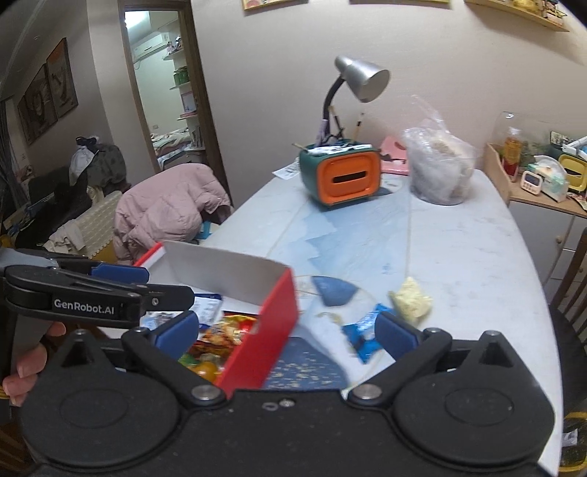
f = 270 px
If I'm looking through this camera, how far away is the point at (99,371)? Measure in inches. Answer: The depth is 2.1 inches.
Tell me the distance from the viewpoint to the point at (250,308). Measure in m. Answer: I'd estimate 0.467 metres.
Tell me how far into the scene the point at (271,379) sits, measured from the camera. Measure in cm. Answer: It's 35.5 centimetres away.
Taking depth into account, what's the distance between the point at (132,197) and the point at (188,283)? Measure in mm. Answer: Roughly 776 millimetres.
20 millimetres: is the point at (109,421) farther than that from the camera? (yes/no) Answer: yes
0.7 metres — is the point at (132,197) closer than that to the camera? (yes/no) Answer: no
